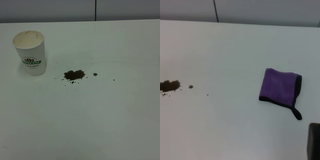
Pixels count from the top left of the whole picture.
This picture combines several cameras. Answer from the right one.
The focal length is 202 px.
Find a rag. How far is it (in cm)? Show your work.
Location: (280, 87)
Endpoints: (261, 87), (297, 97)
Apparent span = sqrt((297 - 261)**2 + (97 - 87)**2) = 37 px
True span ~ 11.0 cm
Depth = focal length * true span / apparent span = 202 * 11.0 / 37 = 60.1 cm
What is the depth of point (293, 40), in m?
0.749
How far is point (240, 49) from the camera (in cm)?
71.4
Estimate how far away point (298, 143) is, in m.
0.526
